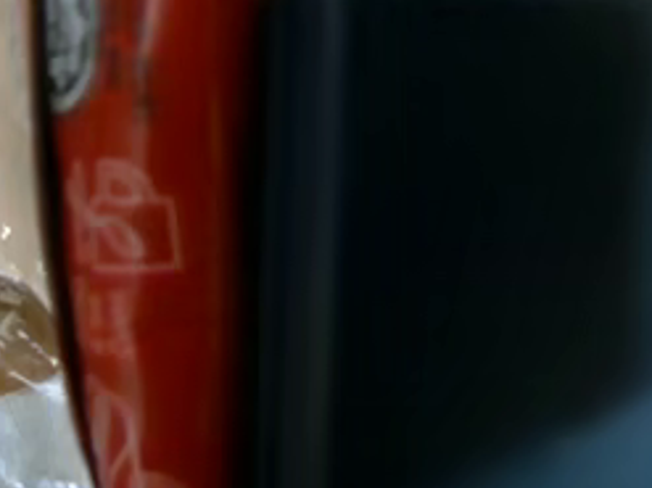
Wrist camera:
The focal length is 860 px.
Find the depth of the point at (381, 262). (in metres) Tell me briefly.
Answer: 0.057 m or so.
I want to know how far the point at (489, 286) is from the camera. (in metres) Tell me briefly.
Answer: About 0.057 m from the camera.
Depth estimate for the point at (333, 183), please. (in metres) Tell me briefly.
Answer: 0.056 m from the camera.
Depth estimate for the point at (331, 151), please. (in metres) Tell me briefly.
Answer: Roughly 0.056 m.
Is the point at (484, 154) less than 0.13 m away from where the picture was taken?
Answer: Yep.
